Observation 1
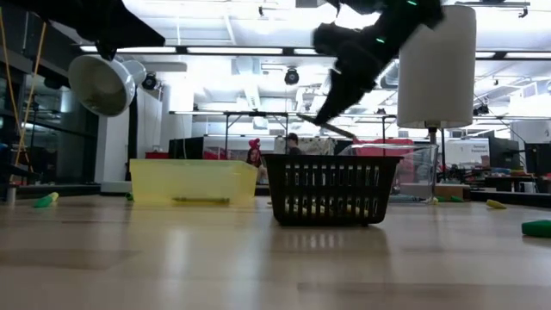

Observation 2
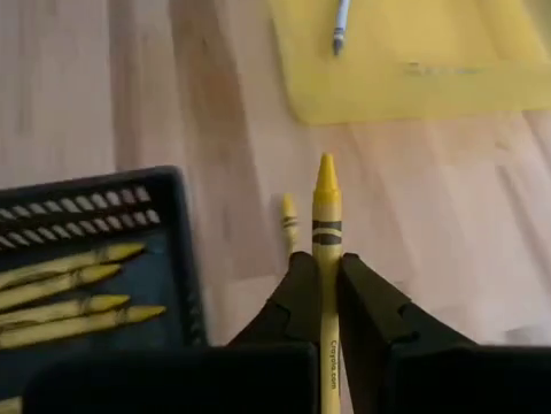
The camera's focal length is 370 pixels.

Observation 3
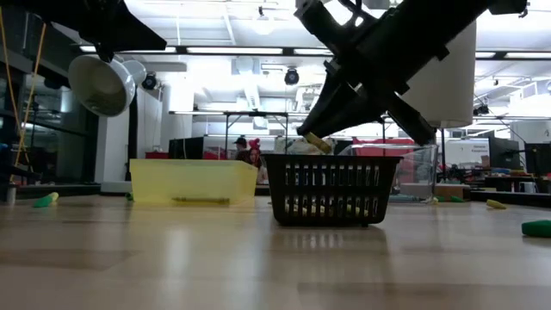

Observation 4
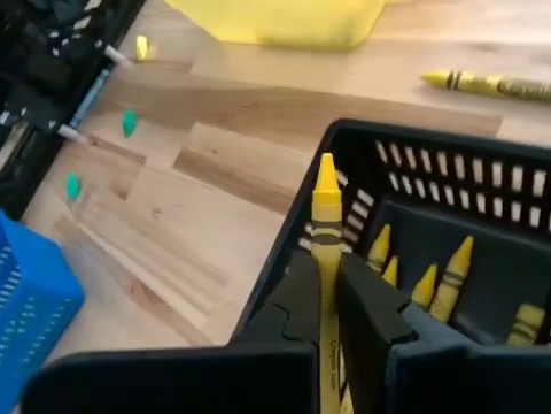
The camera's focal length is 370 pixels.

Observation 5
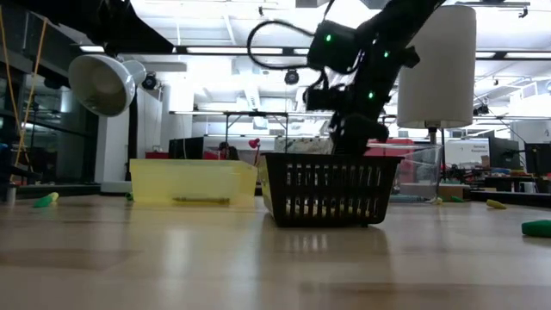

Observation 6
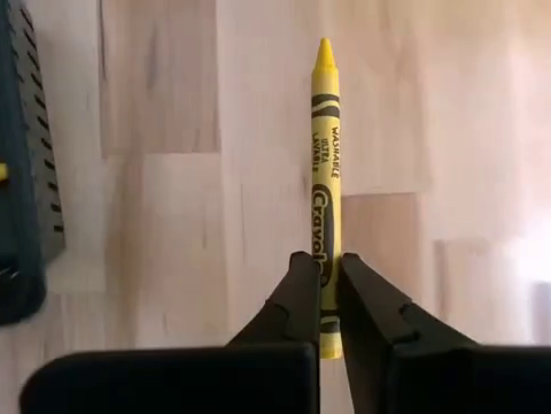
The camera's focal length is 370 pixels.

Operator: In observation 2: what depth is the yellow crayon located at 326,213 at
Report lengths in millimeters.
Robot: 96 mm
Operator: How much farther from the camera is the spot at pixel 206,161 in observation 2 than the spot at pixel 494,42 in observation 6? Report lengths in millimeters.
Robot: 88 mm
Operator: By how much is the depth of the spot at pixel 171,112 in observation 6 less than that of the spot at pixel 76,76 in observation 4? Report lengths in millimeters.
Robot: 301 mm
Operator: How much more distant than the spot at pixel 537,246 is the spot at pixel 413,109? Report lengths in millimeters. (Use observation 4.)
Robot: 61 mm
